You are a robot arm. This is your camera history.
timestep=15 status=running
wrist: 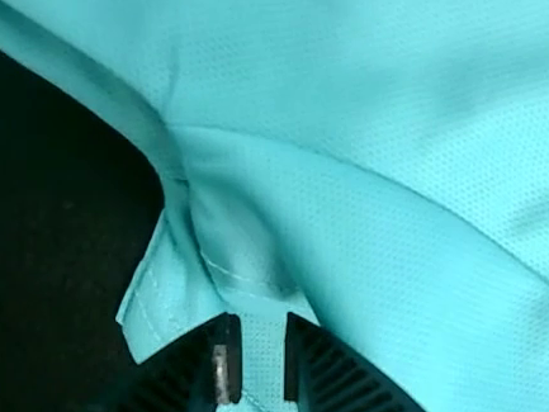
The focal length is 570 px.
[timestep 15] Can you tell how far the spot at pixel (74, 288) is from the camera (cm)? The image puts the spot at pixel (74, 288) at a depth of 14.7cm.
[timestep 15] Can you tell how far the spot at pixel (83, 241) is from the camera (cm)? The camera sees the spot at pixel (83, 241) at a depth of 14.4cm.
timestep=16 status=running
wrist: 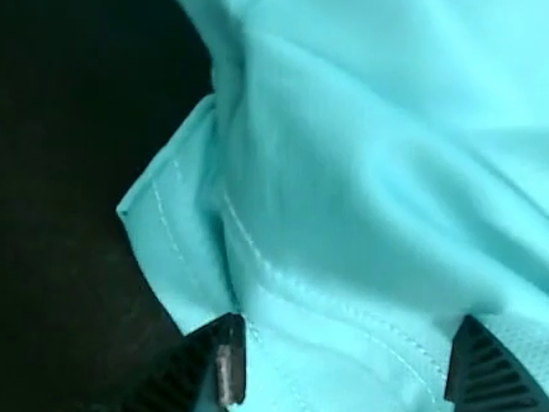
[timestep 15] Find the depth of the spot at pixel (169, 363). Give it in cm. Looking through the camera, the spot at pixel (169, 363) is about 10.8cm away.
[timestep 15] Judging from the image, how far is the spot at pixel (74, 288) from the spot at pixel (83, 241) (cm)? The distance separating the spot at pixel (74, 288) and the spot at pixel (83, 241) is roughly 1.3cm.
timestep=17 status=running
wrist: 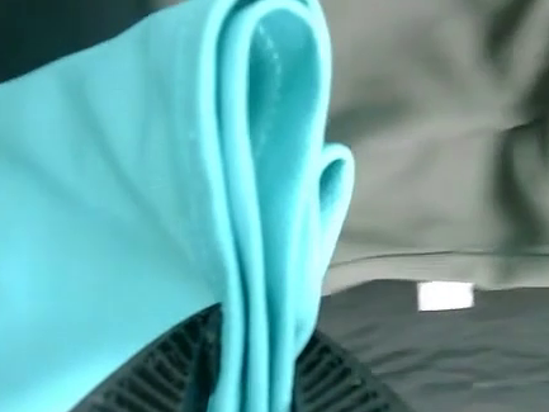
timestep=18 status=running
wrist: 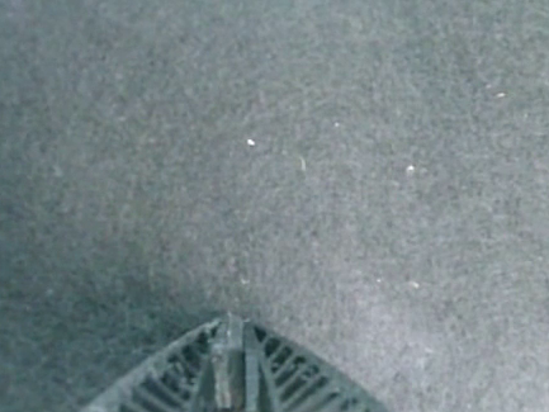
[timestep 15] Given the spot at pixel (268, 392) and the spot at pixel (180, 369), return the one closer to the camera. Of the two, the spot at pixel (268, 392) and the spot at pixel (180, 369), the one nearest the camera is the spot at pixel (180, 369).
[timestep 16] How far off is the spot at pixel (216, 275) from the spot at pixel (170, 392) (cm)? The direct distance between the spot at pixel (170, 392) and the spot at pixel (216, 275) works out to 3.8cm.
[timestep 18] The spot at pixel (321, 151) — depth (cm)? The camera is separated from the spot at pixel (321, 151) by 14.6cm.
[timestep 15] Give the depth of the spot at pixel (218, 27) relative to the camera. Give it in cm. From the lens, the spot at pixel (218, 27) is about 13.5cm away.
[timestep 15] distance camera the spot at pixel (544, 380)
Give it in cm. The distance from the camera to the spot at pixel (544, 380) is 14.0cm.
